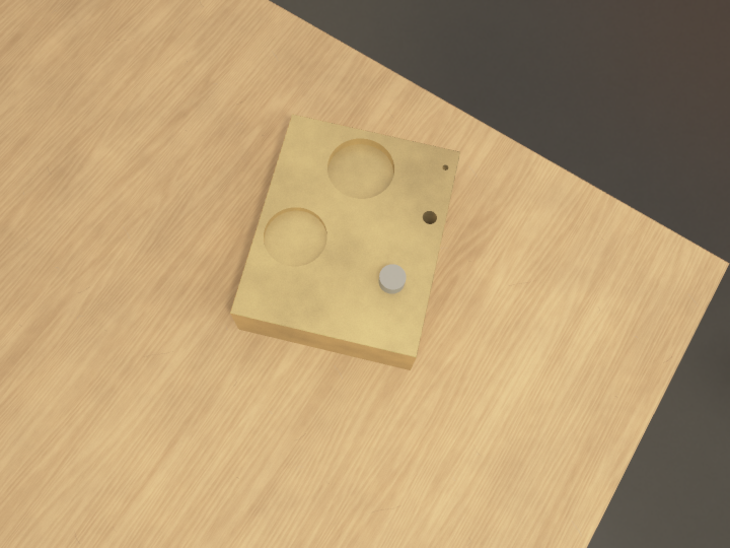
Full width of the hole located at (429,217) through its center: 1.1 centimetres
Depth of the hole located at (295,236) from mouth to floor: 0.6 centimetres
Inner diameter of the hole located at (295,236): 4.9 centimetres
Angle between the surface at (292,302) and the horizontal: 0°
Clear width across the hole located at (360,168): 5.4 centimetres
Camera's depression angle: 71°
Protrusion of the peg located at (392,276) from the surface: 1.1 centimetres
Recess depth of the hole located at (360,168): 0.9 centimetres
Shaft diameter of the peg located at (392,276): 2.0 centimetres
